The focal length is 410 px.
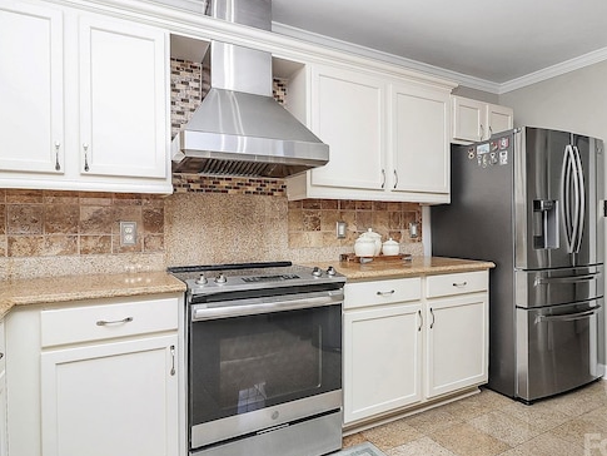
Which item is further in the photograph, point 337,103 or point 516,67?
point 516,67

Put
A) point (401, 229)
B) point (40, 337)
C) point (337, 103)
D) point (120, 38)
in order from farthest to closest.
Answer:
point (401, 229), point (337, 103), point (120, 38), point (40, 337)

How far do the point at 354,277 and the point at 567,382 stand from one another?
1.81 metres

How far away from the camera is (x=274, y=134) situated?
202 cm

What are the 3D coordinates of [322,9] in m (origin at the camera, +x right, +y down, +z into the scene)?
(0.12, -1.33, 2.53)

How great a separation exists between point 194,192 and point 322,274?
36.0 inches

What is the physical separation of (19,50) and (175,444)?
1.80m

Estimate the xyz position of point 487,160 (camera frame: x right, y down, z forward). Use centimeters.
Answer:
(128, -46, 282)

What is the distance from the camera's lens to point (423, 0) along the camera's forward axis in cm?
243

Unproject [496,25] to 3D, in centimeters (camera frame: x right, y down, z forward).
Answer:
(128, -134, 273)

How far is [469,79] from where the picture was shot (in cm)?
366

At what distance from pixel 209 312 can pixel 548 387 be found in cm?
232

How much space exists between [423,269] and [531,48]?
1.98m

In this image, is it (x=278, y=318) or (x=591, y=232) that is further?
(x=591, y=232)

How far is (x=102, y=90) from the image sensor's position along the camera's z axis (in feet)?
6.27

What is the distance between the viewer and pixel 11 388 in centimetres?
149

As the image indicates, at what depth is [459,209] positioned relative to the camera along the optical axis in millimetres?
3045

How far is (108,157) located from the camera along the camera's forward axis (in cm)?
192

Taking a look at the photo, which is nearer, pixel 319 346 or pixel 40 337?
pixel 40 337

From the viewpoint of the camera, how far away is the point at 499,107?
3386mm

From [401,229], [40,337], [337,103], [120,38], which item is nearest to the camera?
[40,337]

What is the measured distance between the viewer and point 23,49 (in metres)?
1.77

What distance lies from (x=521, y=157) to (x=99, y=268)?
2.59 m
